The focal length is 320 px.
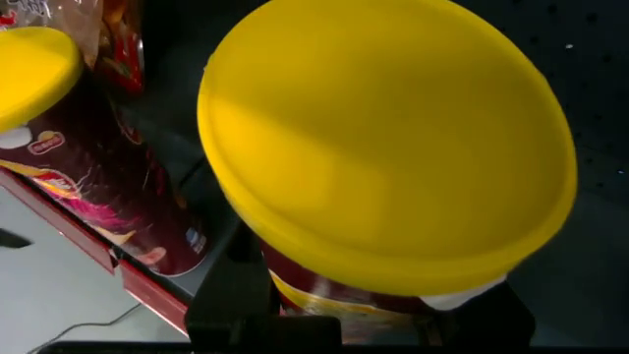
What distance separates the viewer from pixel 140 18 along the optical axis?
1.337ft

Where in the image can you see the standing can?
[59,128]

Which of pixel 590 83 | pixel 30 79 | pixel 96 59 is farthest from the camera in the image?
pixel 96 59

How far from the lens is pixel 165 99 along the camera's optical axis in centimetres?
42.4

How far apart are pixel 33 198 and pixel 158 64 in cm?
23.1

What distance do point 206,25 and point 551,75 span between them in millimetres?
416

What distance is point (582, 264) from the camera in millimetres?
287

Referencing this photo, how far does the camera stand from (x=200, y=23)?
1.506ft

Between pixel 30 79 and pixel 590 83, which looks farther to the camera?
pixel 590 83

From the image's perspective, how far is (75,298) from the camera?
45.52 inches

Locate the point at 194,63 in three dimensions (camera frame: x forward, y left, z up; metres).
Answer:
(0.462, 0.170, 0.168)

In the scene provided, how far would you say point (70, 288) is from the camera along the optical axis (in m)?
1.16

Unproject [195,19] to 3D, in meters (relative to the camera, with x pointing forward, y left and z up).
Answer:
(0.459, 0.168, 0.231)

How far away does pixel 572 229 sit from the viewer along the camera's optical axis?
0.30 metres

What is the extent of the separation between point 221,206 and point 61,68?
8.56 inches

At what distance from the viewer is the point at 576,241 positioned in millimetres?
297

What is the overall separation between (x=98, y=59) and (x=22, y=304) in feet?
4.08

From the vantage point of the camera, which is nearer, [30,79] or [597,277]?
[30,79]
